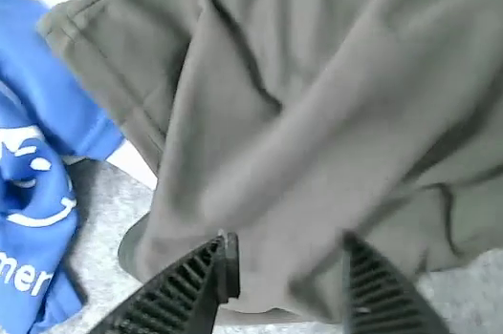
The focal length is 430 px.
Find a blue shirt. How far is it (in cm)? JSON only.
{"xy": [8, 153], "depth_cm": 23.3}
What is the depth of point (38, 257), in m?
0.260
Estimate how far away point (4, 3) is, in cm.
25.2
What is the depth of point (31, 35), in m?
0.246
